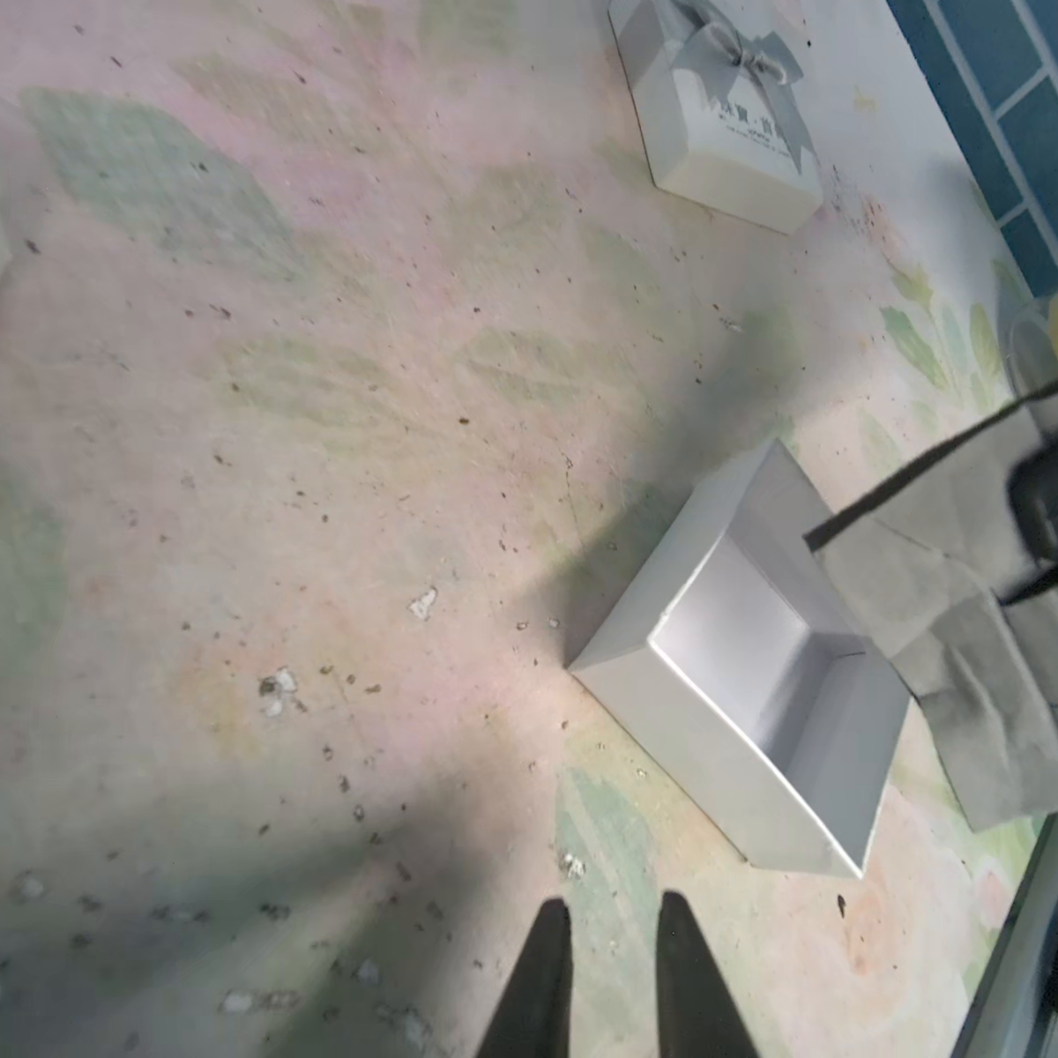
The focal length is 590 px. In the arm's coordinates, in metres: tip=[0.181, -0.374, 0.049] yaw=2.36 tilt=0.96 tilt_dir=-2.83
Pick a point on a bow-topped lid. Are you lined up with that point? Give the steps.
Bow-topped lid: pixel (721, 100)
Going straight down, the gripper lands at: (525, 882)
Error right in the picture ≈ 0.050 m
Error up in the picture ≈ 0.226 m
Picture right, in the arm's axes = (cos(yaw), sin(yaw)) = (cos(2.36), sin(2.36)) = (-0.710, 0.704)
Picture up, in the arm's axes = (-sin(yaw), cos(yaw)) = (-0.704, -0.710)
Move = error right × picture right + error up × picture up = 0.050 × (-0.710, 0.704) + 0.226 × (-0.704, -0.710) = (-0.195, -0.125) m
Goal = tip + move = (0.181, -0.374) + (-0.195, -0.125) = (-0.014, -0.499) m
Distance to move = √((-0.195)² + (-0.125)²) = 0.232 m
Lined up (within 0.02 m)? 0.232 ≥ 0.02, so no
